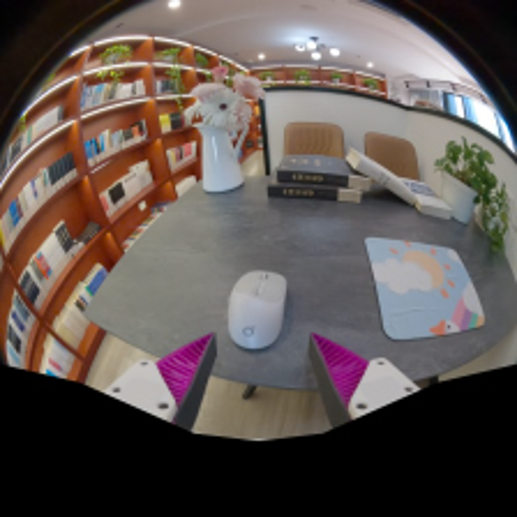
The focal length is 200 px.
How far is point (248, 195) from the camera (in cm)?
51.7
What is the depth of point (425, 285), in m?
0.24
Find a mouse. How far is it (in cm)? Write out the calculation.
Pixel: (257, 301)
Endpoints: (229, 309), (282, 309)
Apparent span = 282 - 229 = 53 px
Real span: about 5.8 cm
Depth = focal length * real span / apparent span = 200 * 5.8 / 53 = 21.9 cm
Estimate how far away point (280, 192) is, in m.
0.48
